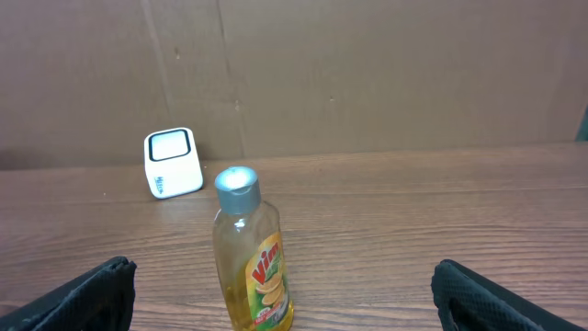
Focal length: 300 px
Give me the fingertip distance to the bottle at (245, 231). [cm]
12.6
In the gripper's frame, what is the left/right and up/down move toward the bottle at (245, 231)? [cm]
3.4 to the left, 6.2 down
